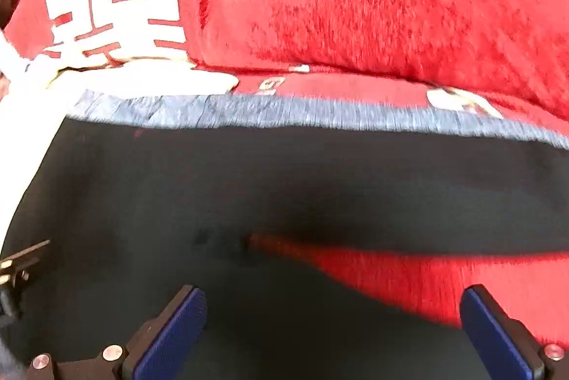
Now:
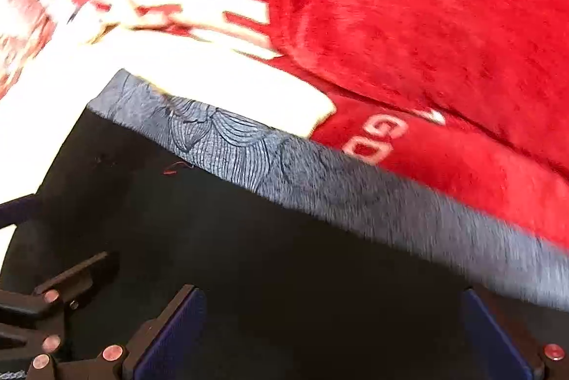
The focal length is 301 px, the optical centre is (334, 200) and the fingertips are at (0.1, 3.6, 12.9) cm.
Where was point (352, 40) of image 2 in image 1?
[241, 35]
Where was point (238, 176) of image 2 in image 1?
[184, 122]
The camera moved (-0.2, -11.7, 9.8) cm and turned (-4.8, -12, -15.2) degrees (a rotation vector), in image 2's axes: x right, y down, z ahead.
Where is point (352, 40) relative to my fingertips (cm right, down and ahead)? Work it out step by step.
Same point in image 1: (241, 35)
Lens distortion: too large to triangulate
Estimated depth ≈ 20.9 cm
Right of the camera ≈ 1.4 cm
Down from the camera ≈ -12.3 cm
Offset = (right, down, depth) − fingertips = (1.4, -12.3, 20.9) − (0.1, 3.6, 12.9) = (1.3, -15.9, 8.0) cm
If I closed now, would that point be between the fingertips? no
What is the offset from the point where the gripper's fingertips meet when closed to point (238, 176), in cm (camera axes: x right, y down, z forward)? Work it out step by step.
Same point in image 1: (184, 122)
Lens distortion: too large to triangulate
Estimated depth ≈ 20.8 cm
Right of the camera ≈ -6.8 cm
Down from the camera ≈ -1.7 cm
Offset = (right, down, depth) − fingertips = (-6.8, -1.7, 20.8) − (0.1, 3.6, 12.9) = (-6.9, -5.3, 7.9) cm
If I closed now, would that point be between the fingertips? no
